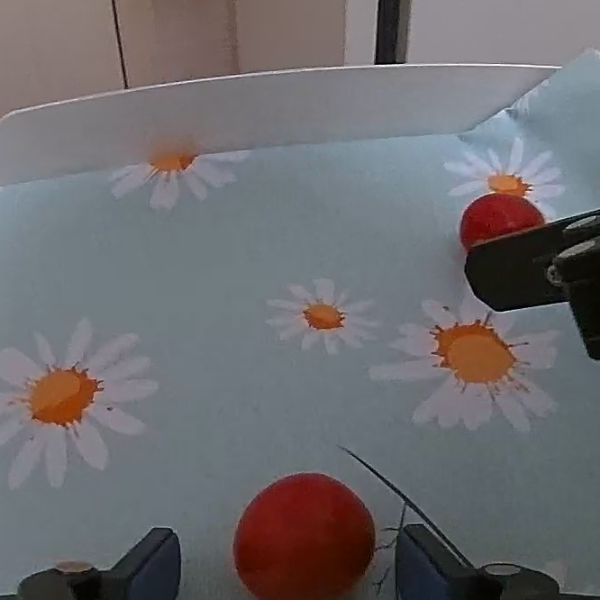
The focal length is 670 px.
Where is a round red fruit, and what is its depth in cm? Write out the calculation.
Pixel: (305, 536)
Edges: (252, 593), (352, 493)
Size in the image = √((352 − 252)² + (593 − 493)²) = 141 px
Physical size ≈ 3.3 cm
Distance = focal length × physical size / size in the image = 670 × 3.3 / 141 = 15.7 cm
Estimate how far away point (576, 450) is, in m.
0.19
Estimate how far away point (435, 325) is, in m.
0.22
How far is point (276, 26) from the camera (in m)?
0.57
